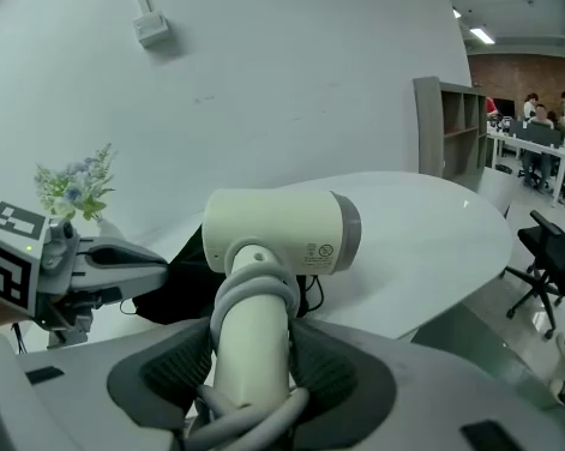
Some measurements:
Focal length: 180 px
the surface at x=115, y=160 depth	39.5 cm
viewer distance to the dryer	12.7 cm
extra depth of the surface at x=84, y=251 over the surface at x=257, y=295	2.9 cm
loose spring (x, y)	not visible
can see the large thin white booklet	no
